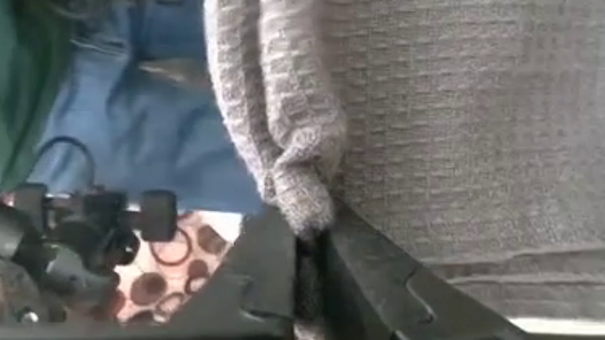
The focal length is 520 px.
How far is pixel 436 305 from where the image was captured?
2.58 inches

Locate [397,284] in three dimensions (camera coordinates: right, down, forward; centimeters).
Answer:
(1.2, 1.5, 7.1)

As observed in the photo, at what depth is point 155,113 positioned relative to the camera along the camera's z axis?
0.791 m

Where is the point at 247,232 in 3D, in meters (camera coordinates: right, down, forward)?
(-0.009, 0.010, 0.085)

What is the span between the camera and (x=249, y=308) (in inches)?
2.46

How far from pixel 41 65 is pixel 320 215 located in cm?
70.4

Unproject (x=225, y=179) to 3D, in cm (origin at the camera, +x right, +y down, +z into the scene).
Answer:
(-12.6, 1.5, 84.2)

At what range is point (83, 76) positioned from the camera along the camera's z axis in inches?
29.49

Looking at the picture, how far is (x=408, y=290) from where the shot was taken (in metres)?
0.069

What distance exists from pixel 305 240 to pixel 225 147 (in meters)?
0.756

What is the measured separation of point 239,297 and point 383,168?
79 mm

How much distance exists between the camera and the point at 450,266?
0.139 meters

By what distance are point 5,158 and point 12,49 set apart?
157 millimetres

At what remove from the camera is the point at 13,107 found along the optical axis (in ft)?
2.199

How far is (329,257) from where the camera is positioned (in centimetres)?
8.5

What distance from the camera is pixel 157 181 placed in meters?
0.813
